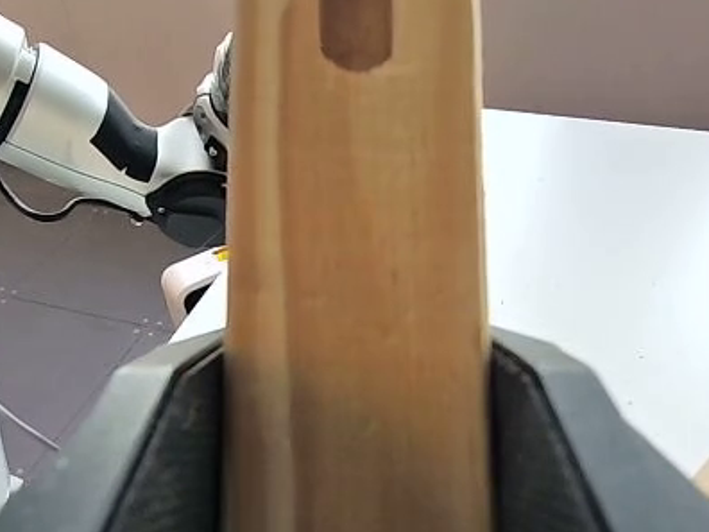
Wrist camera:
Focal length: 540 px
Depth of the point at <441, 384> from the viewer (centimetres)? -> 8.1 centimetres
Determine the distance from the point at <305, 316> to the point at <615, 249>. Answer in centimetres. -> 55.6 centimetres
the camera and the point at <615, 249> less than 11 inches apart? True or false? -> false
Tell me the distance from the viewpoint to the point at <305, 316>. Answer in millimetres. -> 83 millimetres
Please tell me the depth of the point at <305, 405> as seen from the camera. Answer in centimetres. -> 8.2 centimetres
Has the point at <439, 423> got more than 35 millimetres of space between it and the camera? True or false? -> true
